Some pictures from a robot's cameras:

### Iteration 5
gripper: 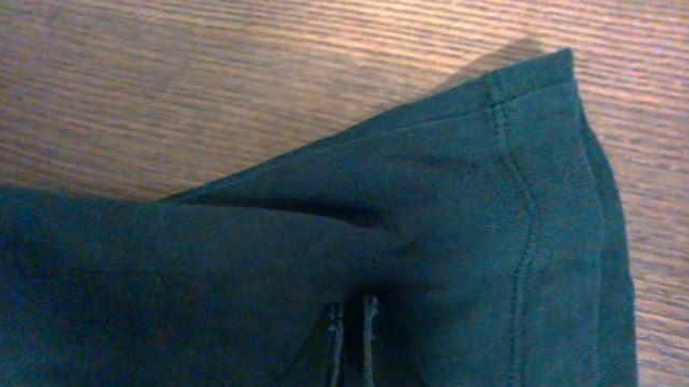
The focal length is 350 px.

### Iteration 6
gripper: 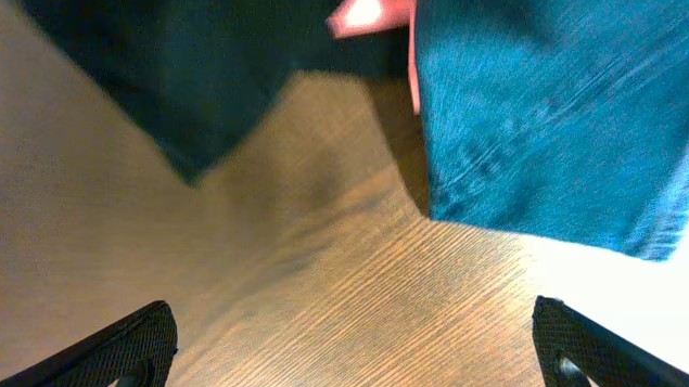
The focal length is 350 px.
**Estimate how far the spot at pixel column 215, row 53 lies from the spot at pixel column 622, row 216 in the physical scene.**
21.2 cm

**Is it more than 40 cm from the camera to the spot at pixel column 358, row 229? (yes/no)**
No

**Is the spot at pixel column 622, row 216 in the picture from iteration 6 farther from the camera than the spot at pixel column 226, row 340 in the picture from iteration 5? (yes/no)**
Yes

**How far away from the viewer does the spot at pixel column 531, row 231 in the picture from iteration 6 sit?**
17.1 cm

